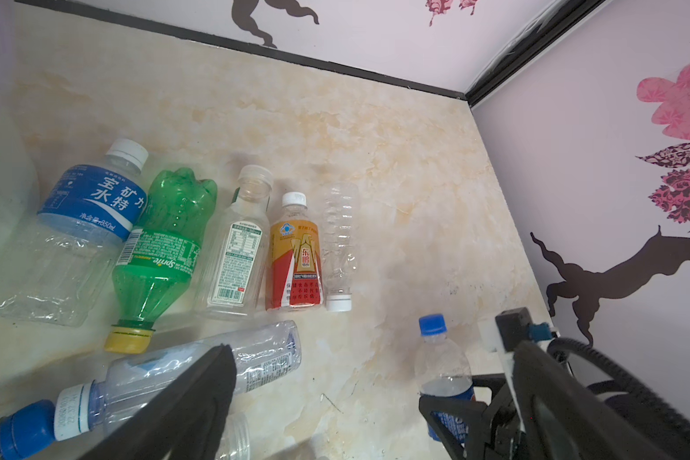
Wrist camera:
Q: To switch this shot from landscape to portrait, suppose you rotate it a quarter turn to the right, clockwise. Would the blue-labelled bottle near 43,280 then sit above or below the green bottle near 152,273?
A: above
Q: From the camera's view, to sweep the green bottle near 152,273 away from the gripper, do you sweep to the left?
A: yes
